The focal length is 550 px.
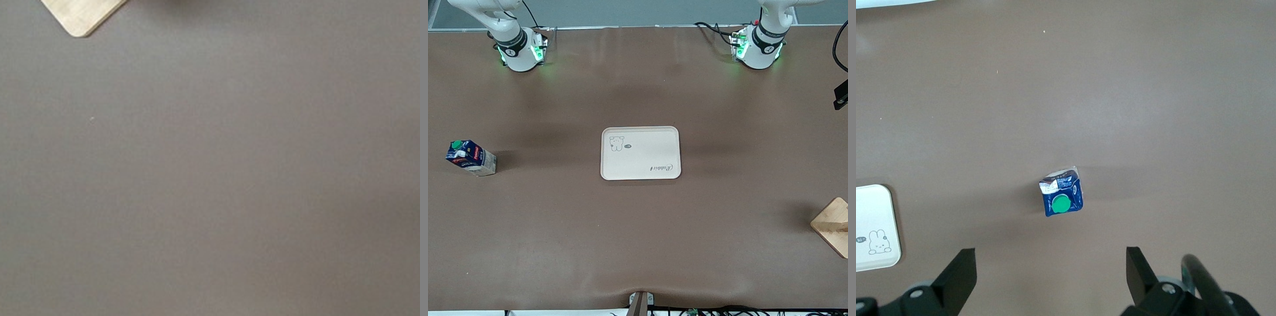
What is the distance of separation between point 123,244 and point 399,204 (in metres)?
0.331

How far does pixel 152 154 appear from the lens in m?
0.648

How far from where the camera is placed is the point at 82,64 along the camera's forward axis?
0.644 metres

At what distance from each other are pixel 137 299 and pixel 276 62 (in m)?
0.332

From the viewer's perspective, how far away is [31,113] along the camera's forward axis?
26.18 inches

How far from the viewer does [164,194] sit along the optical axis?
65.4 cm

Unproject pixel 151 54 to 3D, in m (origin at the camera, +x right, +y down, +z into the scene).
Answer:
(-0.064, -0.117, 0.628)

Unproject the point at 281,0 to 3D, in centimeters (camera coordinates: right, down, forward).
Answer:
(7.8, -17.2, 59.2)

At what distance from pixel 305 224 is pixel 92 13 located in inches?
13.28

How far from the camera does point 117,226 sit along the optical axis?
671mm

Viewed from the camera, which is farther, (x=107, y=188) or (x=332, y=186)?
(x=107, y=188)

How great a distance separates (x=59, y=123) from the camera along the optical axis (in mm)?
661

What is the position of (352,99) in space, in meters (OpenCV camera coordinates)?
(0.160, -0.066, 0.597)

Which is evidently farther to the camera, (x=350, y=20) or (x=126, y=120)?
(x=126, y=120)

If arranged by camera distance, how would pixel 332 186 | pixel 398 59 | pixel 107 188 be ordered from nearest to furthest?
pixel 398 59, pixel 332 186, pixel 107 188

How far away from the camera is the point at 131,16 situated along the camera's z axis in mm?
624

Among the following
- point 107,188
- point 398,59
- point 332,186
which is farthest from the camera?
point 107,188

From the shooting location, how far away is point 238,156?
2.069 ft

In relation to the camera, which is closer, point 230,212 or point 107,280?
point 230,212

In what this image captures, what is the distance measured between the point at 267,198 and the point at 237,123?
3.67 inches

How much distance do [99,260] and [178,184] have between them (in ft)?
0.453

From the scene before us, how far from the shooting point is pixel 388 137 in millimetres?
597

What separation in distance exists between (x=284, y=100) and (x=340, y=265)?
205 mm
